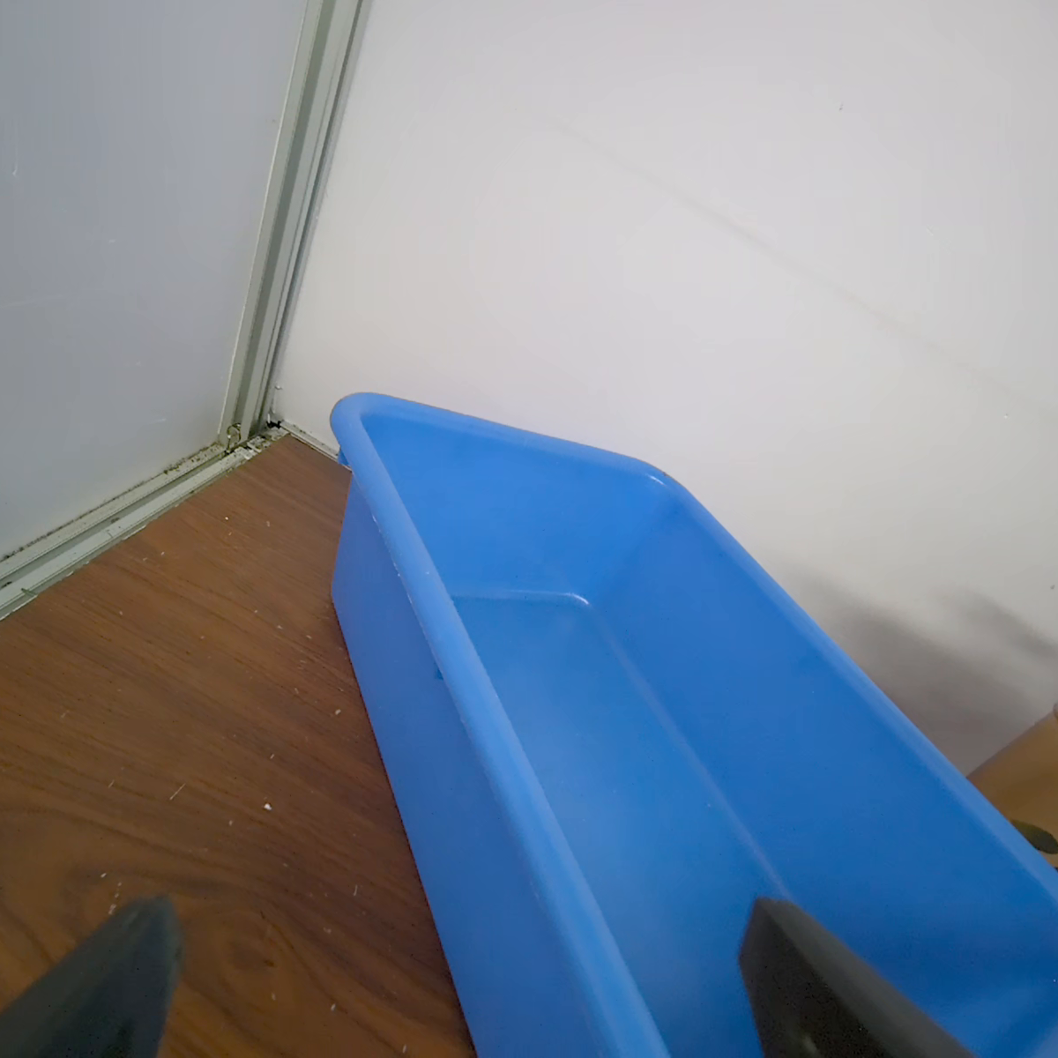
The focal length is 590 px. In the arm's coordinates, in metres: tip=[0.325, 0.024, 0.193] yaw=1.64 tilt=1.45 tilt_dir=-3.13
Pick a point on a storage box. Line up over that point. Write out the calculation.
Storage box: at (883, 733)
Spot straight below the gripper: below the image
Error right in the image ≈ 0.306 m
Error up in the image ≈ 0.186 m
Image right, in the arm's axes = (cos(yaw), sin(yaw)) = (cos(1.64), sin(1.64)) = (-0.069, 0.998)
Image up, in the arm's axes = (-sin(yaw), cos(yaw)) = (-0.998, -0.069)
Move = error right × image right + error up × image up = 0.306 × (-0.069, 0.998) + 0.186 × (-0.998, -0.069) = (-0.207, 0.293) m
Target = tip + move = (0.325, 0.024) + (-0.207, 0.293) = (0.118, 0.317) m
Distance to move = √((-0.207)² + 0.293²) = 0.359 m
Lined up already (within 0.02 m)? 0.359 ≥ 0.02, so no
